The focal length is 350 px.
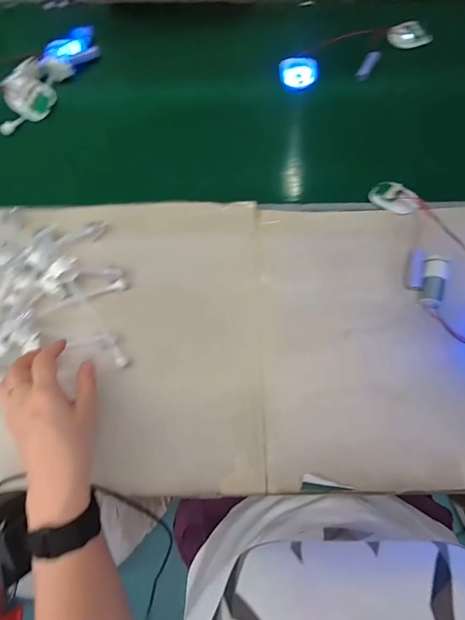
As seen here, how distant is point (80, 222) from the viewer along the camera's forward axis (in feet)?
1.44

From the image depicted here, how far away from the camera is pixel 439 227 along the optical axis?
1.462ft

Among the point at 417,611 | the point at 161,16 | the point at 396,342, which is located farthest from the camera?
the point at 161,16

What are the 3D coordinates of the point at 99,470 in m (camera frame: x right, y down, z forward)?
(-0.138, 0.166, 0.366)

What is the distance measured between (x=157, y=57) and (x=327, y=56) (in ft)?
1.03

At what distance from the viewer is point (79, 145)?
0.68m

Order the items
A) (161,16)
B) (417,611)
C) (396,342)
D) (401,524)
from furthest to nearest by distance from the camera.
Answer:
(161,16) → (396,342) → (401,524) → (417,611)

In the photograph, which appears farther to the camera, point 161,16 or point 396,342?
point 161,16

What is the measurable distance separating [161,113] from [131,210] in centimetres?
36.7

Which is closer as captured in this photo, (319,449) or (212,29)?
(319,449)

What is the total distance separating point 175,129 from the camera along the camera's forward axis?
2.384ft

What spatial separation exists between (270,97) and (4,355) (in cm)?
64.4

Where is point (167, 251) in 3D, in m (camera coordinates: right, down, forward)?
(-0.084, -0.075, 0.456)

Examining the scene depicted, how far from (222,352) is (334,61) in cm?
55.9

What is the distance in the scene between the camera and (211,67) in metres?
0.68

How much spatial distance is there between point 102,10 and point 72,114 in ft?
0.57

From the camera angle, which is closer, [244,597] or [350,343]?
[244,597]

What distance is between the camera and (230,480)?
1.224 feet

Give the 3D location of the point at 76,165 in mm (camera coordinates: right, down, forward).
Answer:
(-304, -281, 690)

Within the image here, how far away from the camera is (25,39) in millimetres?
782

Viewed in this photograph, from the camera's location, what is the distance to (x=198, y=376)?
441 mm

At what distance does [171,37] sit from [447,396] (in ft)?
2.43

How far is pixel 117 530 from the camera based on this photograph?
0.78m
